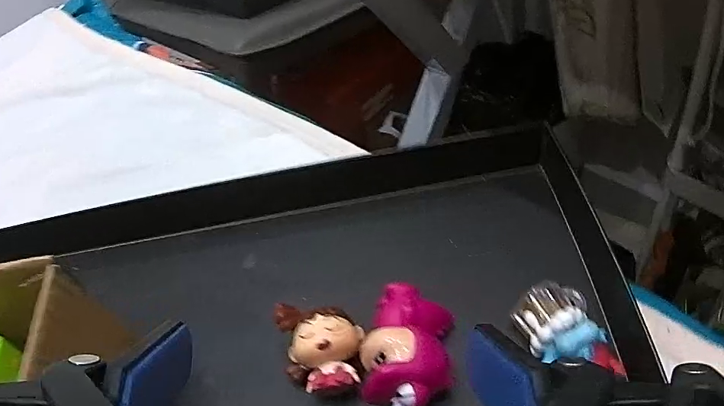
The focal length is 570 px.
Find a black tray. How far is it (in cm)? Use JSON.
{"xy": [473, 219], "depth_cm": 31.6}
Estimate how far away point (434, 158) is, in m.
0.33
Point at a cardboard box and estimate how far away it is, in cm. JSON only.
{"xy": [49, 337], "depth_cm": 20.0}
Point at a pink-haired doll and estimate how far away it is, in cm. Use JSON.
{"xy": [406, 360], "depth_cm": 23.3}
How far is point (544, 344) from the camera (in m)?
0.24
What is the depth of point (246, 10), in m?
0.59
